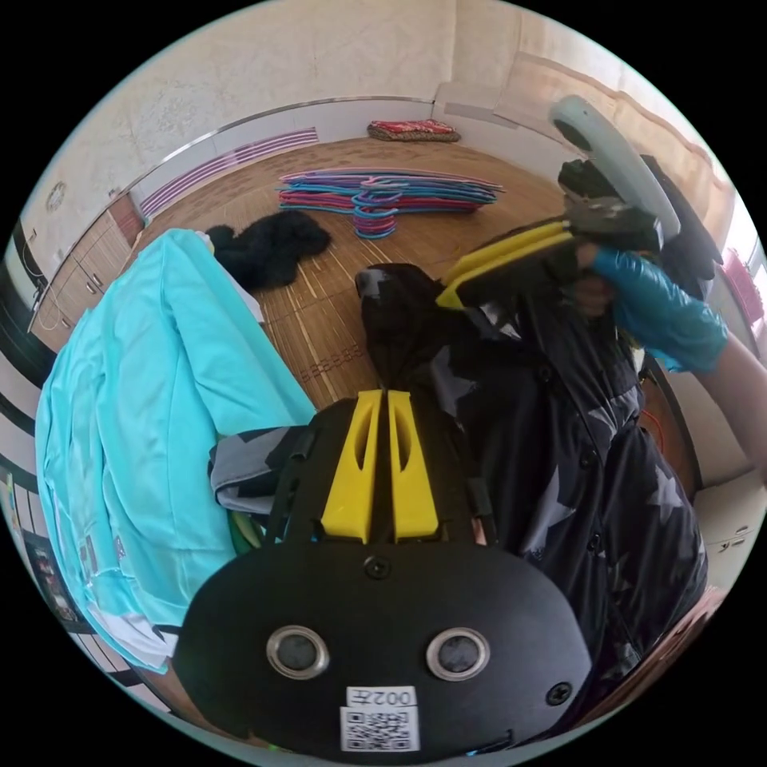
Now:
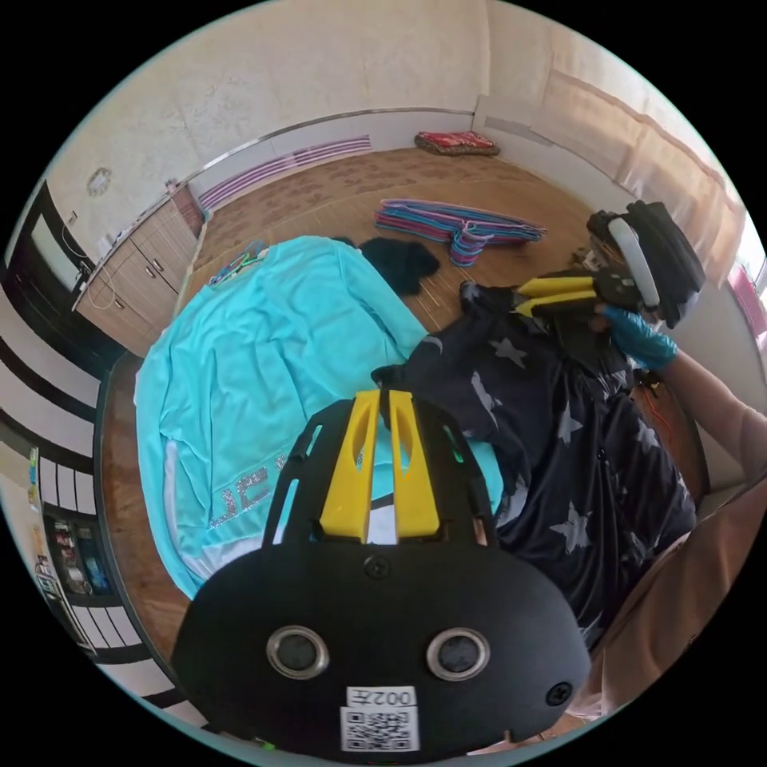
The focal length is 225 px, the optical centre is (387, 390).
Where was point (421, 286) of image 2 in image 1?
[299, 271]
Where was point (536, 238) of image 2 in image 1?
[488, 199]
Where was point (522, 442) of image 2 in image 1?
hidden
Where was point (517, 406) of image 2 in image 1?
hidden
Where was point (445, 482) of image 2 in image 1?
on the gripper
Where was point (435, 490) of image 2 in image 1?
on the gripper
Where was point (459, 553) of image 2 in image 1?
on the gripper
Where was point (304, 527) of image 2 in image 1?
on the gripper
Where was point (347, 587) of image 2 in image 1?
on the gripper
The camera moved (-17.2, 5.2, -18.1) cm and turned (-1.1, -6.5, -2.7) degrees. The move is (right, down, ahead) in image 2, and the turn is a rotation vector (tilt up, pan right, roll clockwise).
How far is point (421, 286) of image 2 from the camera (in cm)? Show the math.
Match in image 1: (299, 271)
Lens distortion: too large to triangulate
Depth by eye ~ 49.7 cm
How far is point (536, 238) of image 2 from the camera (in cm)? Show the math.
Match in image 1: (488, 199)
Lens distortion: too large to triangulate
Depth by eye ~ 50.0 cm
